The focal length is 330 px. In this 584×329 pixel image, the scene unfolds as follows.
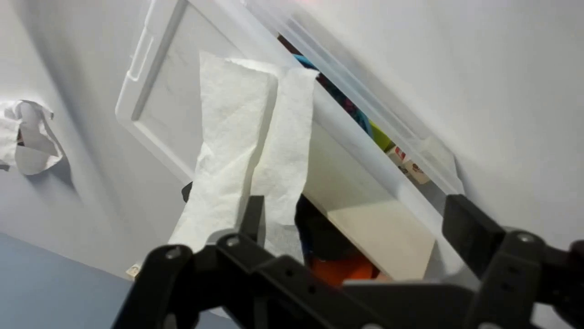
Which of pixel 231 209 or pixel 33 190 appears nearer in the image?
pixel 231 209

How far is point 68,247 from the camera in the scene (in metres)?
1.03

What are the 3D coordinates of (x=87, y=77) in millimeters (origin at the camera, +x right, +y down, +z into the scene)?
(-350, -150, 568)

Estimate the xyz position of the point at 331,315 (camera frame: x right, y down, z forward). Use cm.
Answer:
(0.8, 3.3, 7.4)

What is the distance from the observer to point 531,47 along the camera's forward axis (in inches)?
10.64

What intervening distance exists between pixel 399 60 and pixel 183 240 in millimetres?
258

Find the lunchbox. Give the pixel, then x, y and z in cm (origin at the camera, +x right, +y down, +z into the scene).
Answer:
(175, 105), at (-11.6, -5.9, 32.9)

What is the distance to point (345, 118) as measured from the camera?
10.06 inches

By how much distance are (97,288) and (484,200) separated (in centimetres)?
95.8

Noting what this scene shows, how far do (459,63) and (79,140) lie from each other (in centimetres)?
70.7

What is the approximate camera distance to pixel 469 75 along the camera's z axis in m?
0.30

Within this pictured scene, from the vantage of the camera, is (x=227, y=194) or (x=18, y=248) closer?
(x=227, y=194)

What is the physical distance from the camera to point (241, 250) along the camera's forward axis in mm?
110

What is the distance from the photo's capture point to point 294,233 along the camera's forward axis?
0.21 metres

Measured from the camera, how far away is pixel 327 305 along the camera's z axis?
0.257 feet

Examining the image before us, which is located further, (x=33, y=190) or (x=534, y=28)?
(x=33, y=190)

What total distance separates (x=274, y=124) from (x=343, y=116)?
0.07m

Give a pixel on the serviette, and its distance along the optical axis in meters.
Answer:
[232, 141], 0.236 meters

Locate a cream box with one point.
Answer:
(388,237)

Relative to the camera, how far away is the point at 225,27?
0.850ft
